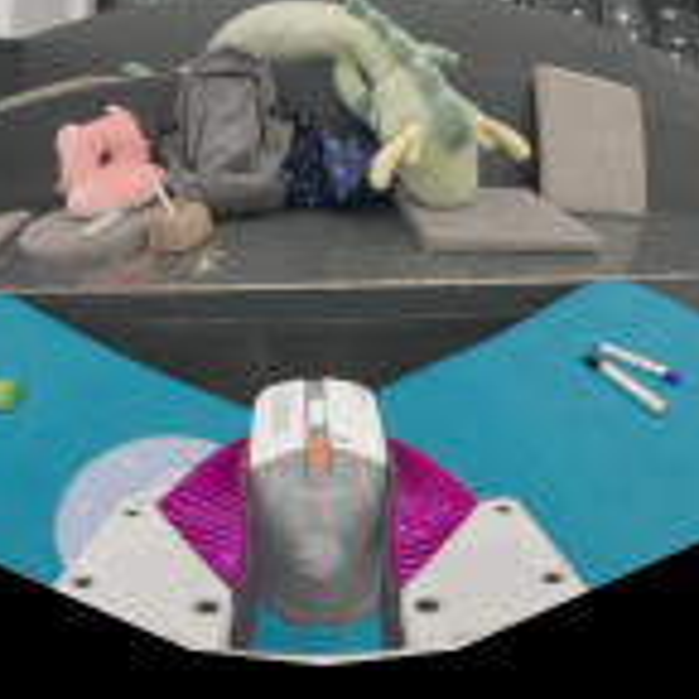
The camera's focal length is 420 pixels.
<question>Does the spot at pixel [257, 31] or the spot at pixel [98, 74] sit farther from the camera?</question>
<answer>the spot at pixel [98, 74]</answer>
<question>Give the depth of the spot at pixel [200, 431] relative to the camera.</question>
<answer>around 41.1cm</answer>
<question>Which of the spot at pixel [45, 127] and the spot at pixel [175, 431] is at the front, depth-wise?</question>
<answer>the spot at pixel [175, 431]</answer>
